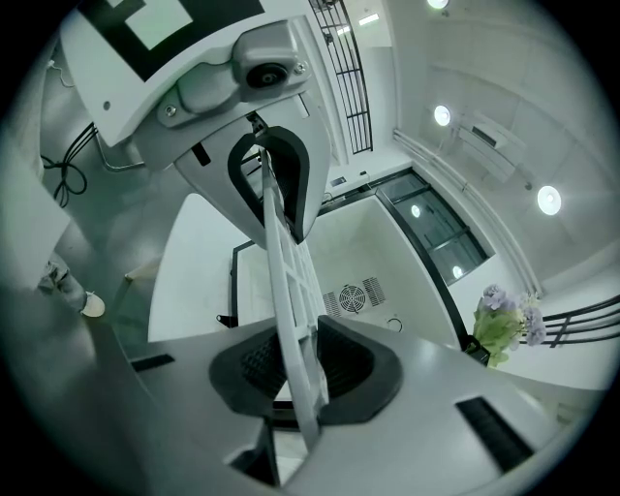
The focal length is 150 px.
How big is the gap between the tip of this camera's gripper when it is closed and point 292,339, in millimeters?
45

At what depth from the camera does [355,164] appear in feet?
14.156

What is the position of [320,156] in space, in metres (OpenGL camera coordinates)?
(0.007, 0.063, -0.094)

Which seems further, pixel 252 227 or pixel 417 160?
pixel 417 160

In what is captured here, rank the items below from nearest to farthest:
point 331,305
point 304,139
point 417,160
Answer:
point 304,139 → point 331,305 → point 417,160

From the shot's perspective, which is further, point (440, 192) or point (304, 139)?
point (440, 192)

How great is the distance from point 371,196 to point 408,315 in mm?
352

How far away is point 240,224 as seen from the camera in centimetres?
9.3

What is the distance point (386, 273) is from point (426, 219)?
13.075 ft

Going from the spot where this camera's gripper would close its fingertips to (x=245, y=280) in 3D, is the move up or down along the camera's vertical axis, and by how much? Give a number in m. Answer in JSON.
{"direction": "down", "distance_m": 0.046}

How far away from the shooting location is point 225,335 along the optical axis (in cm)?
6.2

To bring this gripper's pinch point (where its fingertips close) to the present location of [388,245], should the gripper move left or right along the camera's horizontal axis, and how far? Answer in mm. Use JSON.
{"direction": "right", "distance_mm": 218}

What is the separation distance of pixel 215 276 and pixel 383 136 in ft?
19.299

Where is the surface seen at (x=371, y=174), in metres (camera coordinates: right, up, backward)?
(1.832, 2.084, -3.900)

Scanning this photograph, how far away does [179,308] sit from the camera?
0.708 feet

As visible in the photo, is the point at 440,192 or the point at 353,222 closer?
the point at 353,222

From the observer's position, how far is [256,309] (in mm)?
369

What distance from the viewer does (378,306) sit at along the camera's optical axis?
40.8 cm

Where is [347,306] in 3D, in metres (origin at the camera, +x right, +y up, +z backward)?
(0.119, -0.196, -0.436)

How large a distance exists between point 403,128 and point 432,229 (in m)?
3.612

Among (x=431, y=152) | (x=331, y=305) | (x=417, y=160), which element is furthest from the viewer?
(x=417, y=160)

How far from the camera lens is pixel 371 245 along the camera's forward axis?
0.501 m

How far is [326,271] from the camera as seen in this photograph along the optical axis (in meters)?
0.514

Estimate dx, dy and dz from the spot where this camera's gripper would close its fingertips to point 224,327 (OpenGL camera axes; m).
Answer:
(-0.192, -0.140, -0.179)

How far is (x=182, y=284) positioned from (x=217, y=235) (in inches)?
7.49

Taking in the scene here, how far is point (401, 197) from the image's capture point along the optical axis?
3644 millimetres

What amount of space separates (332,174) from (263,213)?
16.246ft
